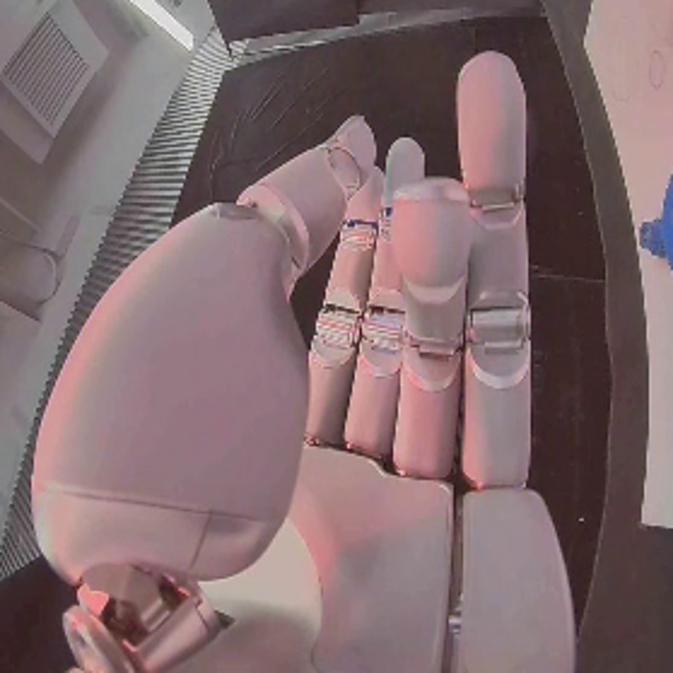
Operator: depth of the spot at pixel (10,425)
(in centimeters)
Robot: approx. 105.8 centimeters
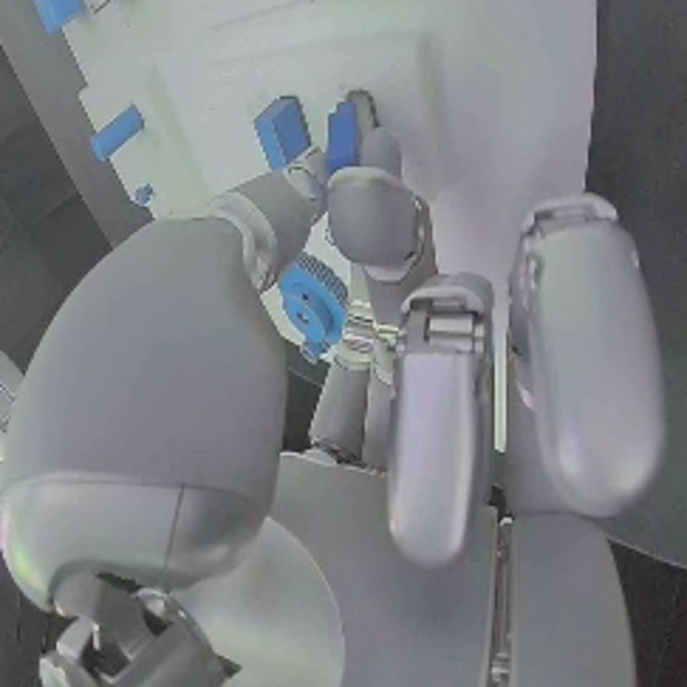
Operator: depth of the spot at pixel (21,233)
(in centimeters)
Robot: approx. 91.6 centimeters
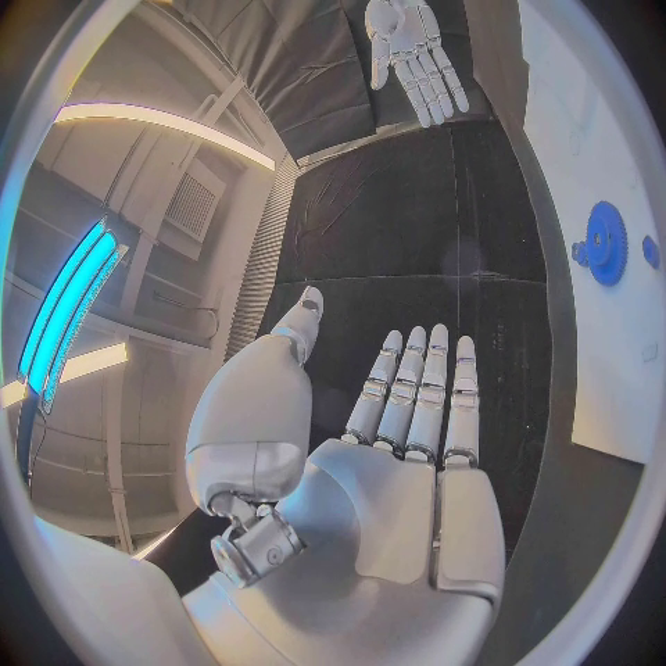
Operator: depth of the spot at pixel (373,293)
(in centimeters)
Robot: approx. 78.0 centimeters
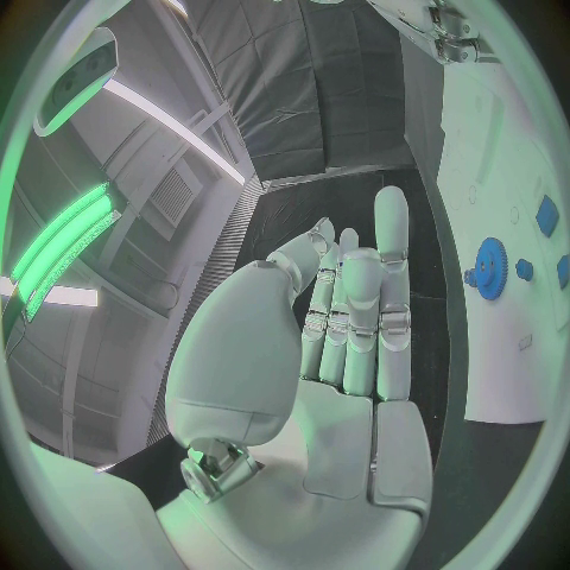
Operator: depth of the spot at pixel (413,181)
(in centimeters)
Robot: approx. 88.3 centimeters
